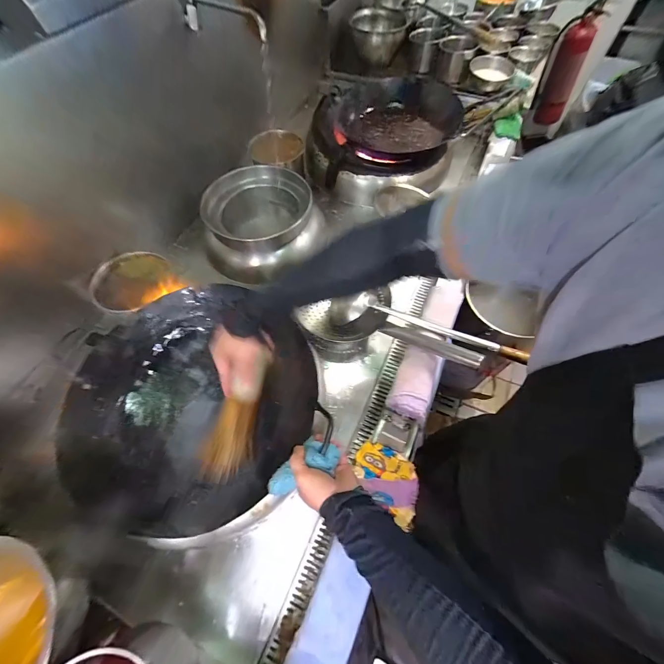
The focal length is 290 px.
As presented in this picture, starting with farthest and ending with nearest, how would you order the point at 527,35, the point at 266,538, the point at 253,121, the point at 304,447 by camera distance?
1. the point at 527,35
2. the point at 253,121
3. the point at 266,538
4. the point at 304,447

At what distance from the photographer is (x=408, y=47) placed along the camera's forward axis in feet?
4.378

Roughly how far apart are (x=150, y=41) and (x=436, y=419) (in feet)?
5.559

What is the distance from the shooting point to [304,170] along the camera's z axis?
1.032m

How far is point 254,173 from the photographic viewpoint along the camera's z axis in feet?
2.961

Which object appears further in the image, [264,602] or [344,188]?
[344,188]

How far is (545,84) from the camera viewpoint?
5.007 feet

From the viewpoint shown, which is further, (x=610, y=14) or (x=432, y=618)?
(x=610, y=14)

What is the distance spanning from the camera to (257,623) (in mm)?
545

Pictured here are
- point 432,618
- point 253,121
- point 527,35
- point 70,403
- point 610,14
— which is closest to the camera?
point 432,618

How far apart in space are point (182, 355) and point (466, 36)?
1699 mm

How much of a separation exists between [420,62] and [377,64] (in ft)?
0.703

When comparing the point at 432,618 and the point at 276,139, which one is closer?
the point at 432,618

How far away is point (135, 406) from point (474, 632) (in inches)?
24.01

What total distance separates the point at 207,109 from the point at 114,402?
95.8cm

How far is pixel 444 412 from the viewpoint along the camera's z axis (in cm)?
140.4

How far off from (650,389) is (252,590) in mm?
691

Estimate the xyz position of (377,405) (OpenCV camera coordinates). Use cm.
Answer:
(11.3, 18.0, 70.2)

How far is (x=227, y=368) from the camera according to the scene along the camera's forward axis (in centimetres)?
43.6

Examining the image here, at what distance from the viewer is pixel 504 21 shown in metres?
1.335

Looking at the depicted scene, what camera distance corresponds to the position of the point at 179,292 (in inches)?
24.12

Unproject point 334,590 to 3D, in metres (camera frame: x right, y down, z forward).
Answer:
(0.004, 0.447, 0.494)

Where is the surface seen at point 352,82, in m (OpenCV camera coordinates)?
(0.092, -1.123, 1.284)
